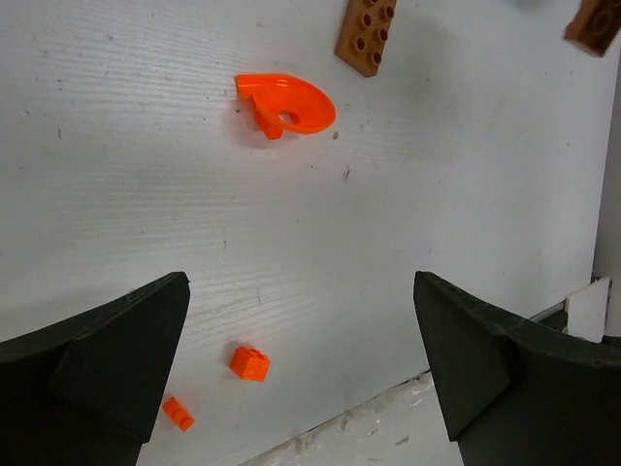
Tell me which way, left or right, the TCP should go for the orange lego at (250,364).
From what I can see, left.
Estimate the left/right move needed to align the gripper with the brown lego at (367,19). Answer in cm.
Best guess: 4.1 cm to the right.
how far is the brown lego at (367,19) in front of gripper along the direction its pointing
Answer in cm.
Approximately 17.7 cm.
